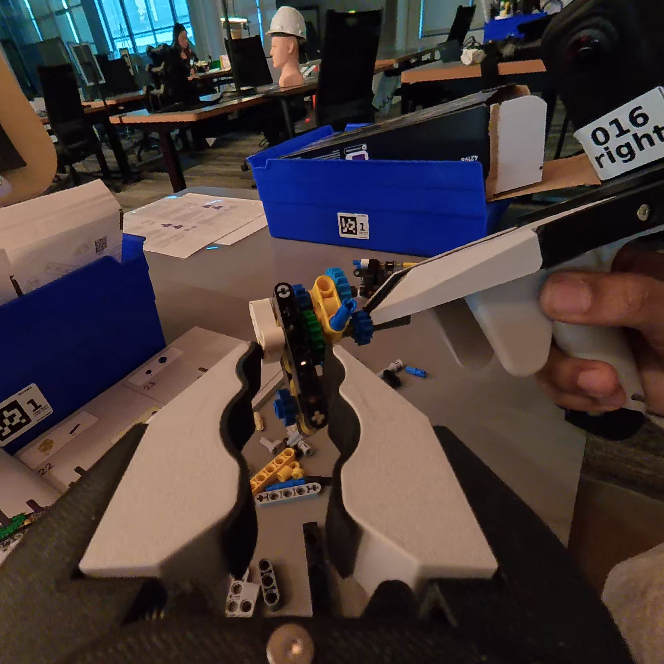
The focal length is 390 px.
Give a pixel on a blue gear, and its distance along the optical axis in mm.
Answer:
(362, 329), 157 mm

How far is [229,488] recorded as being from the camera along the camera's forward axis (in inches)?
2.82

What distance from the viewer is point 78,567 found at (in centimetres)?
5.5

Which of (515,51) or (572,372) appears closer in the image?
(572,372)

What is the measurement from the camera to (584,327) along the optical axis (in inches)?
7.46

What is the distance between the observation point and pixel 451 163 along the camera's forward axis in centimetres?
40.9

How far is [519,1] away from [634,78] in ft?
8.454

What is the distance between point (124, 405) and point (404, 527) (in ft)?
0.944

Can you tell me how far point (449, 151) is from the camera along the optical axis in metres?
0.459

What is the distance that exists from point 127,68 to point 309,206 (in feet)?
19.390

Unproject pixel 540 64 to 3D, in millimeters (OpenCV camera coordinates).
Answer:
(612, -784, 1371)

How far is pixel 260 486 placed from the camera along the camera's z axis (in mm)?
221

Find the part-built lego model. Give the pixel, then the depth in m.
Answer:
(303, 348), 0.140 m

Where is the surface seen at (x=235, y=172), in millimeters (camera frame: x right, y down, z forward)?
(-987, -1518, 4028)

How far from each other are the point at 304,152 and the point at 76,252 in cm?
35.0

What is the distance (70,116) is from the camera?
3.514 metres

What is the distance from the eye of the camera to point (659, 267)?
192mm

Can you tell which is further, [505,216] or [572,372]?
[505,216]
